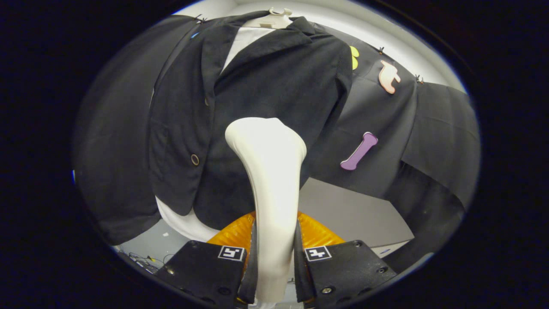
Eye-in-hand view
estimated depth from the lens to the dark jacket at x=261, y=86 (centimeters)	19.3
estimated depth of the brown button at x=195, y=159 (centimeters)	22.0
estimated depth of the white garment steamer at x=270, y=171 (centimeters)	12.0
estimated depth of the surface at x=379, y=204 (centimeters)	46.0
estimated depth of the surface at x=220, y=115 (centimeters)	19.8
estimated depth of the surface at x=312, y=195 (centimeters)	38.9
